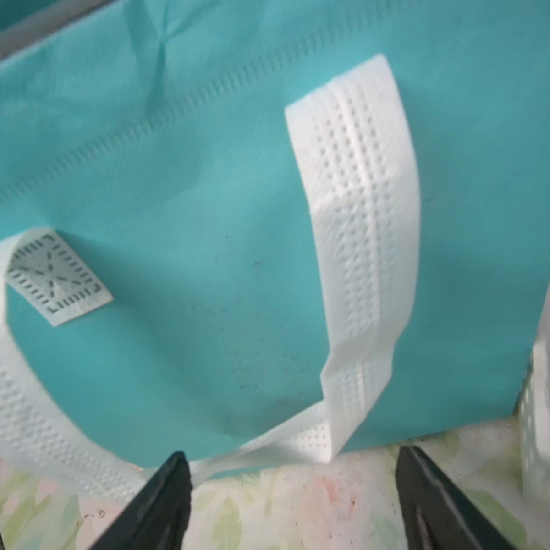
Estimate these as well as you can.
(1) What's the vertical misalignment between the gripper heading and the white strap handle at column 362, row 204, seen in the wrist cam? Use cm. Answer in JSON. Count up as positive.
Solution: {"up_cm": 7.2}
(2) How much reach is still needed along the approach axis to get level with the white strap handle at column 362, row 204? Use cm. Answer in JSON.
Solution: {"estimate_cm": 0.6}
(3) In which direction and by how much should the end effector translate sideways to align with the white strap handle at column 362, row 204? Use cm. Answer in JSON. Count right as positive.
Solution: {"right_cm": 1.6}
